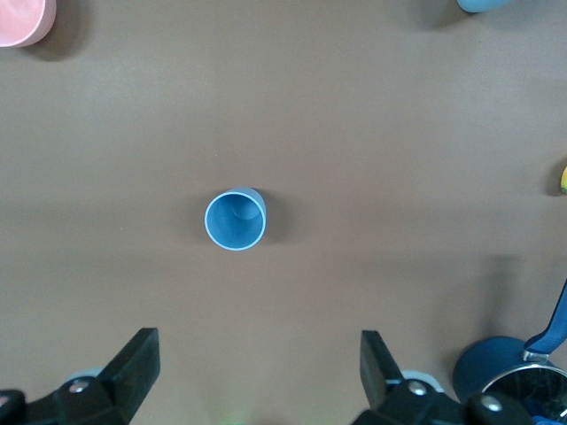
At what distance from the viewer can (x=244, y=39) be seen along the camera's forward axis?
0.486 meters

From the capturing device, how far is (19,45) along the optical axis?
1.491ft

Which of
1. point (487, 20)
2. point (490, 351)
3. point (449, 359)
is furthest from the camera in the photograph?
point (449, 359)

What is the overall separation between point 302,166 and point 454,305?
0.349m

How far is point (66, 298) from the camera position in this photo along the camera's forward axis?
0.594 metres

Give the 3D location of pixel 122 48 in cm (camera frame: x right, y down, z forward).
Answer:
(-23.7, -24.1, 49.4)

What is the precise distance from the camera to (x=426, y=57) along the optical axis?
48.5cm

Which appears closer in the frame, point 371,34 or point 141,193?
point 371,34

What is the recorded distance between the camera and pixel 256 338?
23.66 inches

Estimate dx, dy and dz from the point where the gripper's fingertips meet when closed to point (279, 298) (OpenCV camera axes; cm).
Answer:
(0.0, 8.4, 41.7)

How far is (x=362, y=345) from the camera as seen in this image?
14.1cm

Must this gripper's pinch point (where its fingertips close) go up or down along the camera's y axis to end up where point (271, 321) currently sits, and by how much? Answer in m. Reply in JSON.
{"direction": "down", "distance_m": 0.127}

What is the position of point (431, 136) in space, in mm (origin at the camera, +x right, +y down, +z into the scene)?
(217, -115, 511)

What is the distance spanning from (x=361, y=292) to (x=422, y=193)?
19.0 centimetres

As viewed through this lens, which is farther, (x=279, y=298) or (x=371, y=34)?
(x=279, y=298)

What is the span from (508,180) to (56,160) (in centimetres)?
70.6

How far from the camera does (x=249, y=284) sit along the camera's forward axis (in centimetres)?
57.7

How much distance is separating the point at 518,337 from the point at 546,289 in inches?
3.77

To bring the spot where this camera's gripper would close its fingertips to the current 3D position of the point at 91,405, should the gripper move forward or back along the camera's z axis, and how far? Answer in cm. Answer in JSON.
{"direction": "back", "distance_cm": 6.7}

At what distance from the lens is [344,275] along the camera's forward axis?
0.568 meters

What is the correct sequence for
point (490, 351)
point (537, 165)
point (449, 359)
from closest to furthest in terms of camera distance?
1. point (537, 165)
2. point (490, 351)
3. point (449, 359)

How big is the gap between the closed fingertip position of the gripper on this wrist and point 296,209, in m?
0.386

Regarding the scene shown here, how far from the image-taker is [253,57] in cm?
49.2

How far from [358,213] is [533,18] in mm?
361

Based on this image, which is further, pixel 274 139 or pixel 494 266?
pixel 494 266

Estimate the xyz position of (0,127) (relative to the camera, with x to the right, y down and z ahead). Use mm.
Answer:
(-441, -134, 526)

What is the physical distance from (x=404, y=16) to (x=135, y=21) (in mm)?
381
